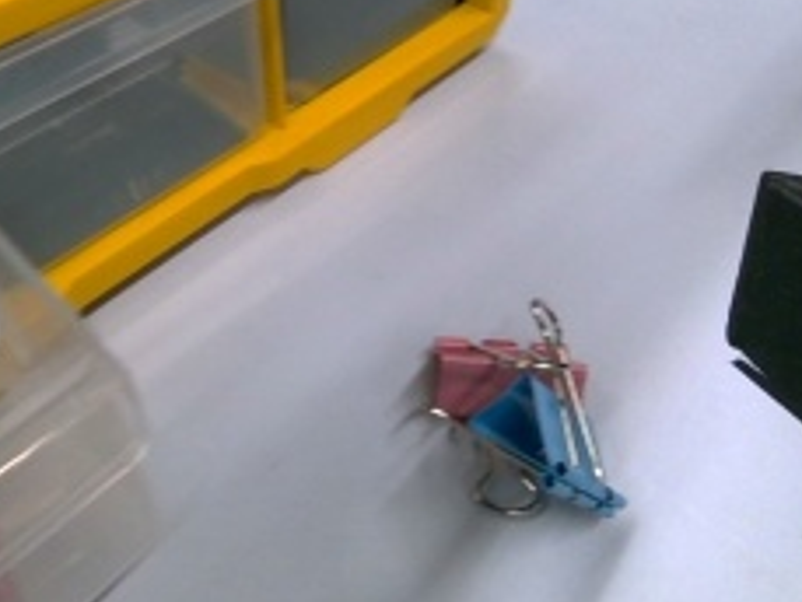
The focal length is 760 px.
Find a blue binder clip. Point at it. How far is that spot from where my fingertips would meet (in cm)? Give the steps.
Where the fingertips would meet: pixel (376, 210), depth ≈ 11.2 cm
Blue binder clip: pixel (534, 428), depth ≈ 19.5 cm
Ahead = object depth - fingertip depth = 19.5 - 11.2 = 8.3 cm
Right of the fingertips ≈ 4.8 cm
Down from the fingertips ≈ 5.8 cm
Straight-line distance = √(ahead² + right² + down²) = √(8.3² + 4.8² + 5.8²) = 11.2 cm
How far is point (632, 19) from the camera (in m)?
0.38
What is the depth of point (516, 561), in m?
0.20
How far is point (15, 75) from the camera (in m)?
0.20
